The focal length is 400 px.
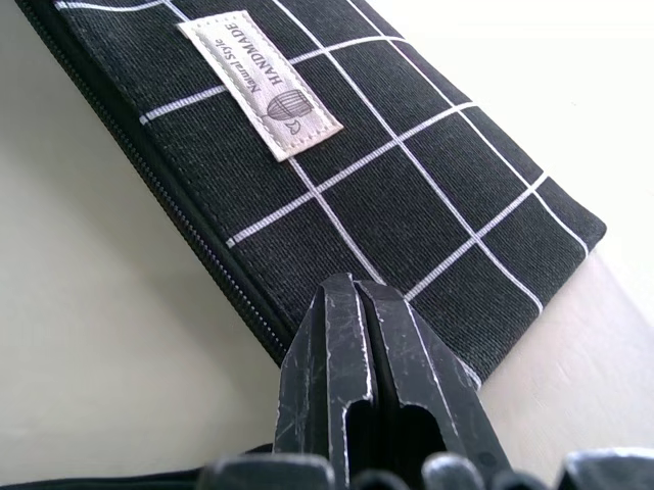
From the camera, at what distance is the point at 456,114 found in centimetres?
15.0

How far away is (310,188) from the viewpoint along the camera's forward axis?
0.376 ft

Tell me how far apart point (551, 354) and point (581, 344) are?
0.015 m

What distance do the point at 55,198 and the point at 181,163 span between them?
38 mm

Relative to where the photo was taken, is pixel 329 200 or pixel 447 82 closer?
pixel 329 200

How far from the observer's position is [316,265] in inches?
4.15

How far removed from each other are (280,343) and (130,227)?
5.4 centimetres

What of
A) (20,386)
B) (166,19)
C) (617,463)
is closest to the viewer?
(617,463)

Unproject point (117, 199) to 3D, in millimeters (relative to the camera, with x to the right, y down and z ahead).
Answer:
(-57, -13, 112)

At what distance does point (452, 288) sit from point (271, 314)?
0.054 metres

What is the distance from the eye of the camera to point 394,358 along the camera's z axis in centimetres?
6.4

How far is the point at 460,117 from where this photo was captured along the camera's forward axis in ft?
0.493

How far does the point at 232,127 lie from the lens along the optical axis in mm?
113

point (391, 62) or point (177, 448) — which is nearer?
point (177, 448)

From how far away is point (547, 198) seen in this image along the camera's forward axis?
14.8 centimetres

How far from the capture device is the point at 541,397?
12.7cm

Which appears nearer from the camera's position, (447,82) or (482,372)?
(482,372)

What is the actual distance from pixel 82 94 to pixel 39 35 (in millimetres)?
26

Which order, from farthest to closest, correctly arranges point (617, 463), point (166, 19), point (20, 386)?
point (166, 19), point (20, 386), point (617, 463)

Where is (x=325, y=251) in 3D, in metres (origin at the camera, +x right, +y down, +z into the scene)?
(0.001, 0.002, 0.108)

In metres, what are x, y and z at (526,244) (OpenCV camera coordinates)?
(0.068, 0.000, 0.134)

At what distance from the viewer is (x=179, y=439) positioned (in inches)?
3.64

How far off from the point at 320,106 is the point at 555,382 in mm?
117
